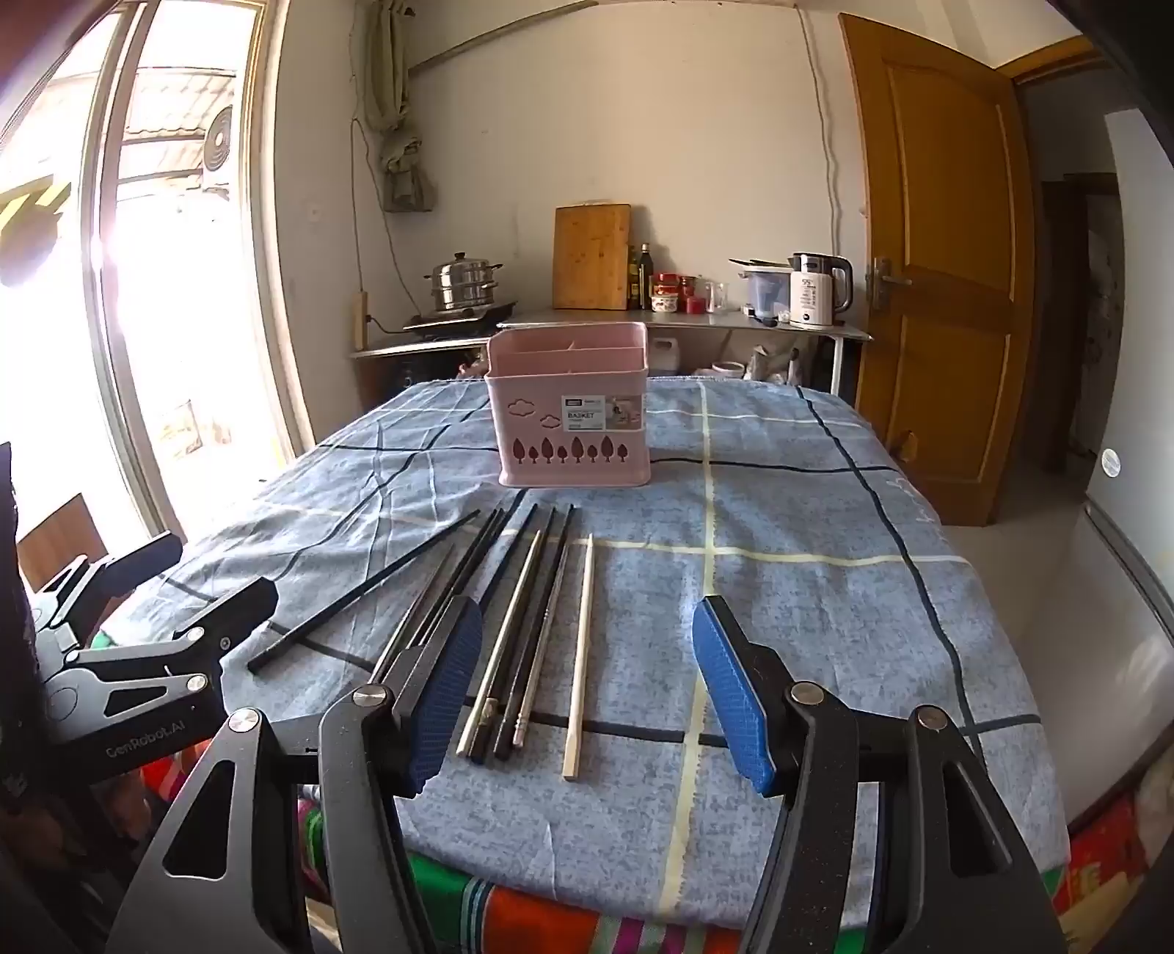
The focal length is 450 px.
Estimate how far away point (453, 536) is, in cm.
36.1
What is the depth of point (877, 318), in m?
1.17
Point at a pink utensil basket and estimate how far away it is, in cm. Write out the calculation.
Position in the image: (569, 389)
Endpoints: (491, 407), (643, 403)
Span in the image = √((643 - 491)² + (407 - 403)²) = 152 px
Physical span ≈ 13.8 cm
Distance = focal length × physical span / span in the image = 450 × 13.8 / 152 = 40.9 cm
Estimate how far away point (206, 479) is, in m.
2.34
